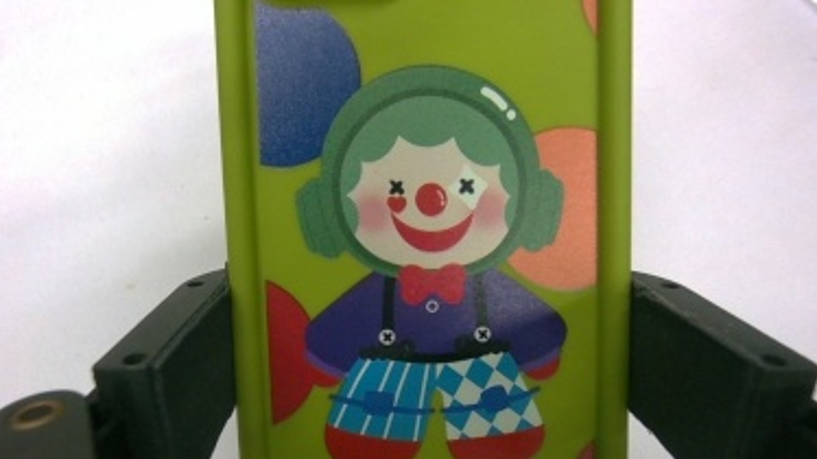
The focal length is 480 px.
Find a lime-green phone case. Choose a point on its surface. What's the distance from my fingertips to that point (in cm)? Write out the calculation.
Where the fingertips would meet: at (426, 294), depth ≈ 11.4 cm
Lime-green phone case: at (427, 149), depth ≈ 7.6 cm
Ahead = object depth - fingertip depth = 7.6 - 11.4 = -3.8 cm
Right of the fingertips ≈ -0.3 cm
Down from the fingertips ≈ -2.6 cm
Straight-line distance = √(ahead² + right² + down²) = √((-3.8)² + (-0.3)² + (-2.6)²) = 4.6 cm
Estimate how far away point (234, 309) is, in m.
0.08
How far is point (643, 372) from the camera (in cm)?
7.9
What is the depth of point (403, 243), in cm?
7.7
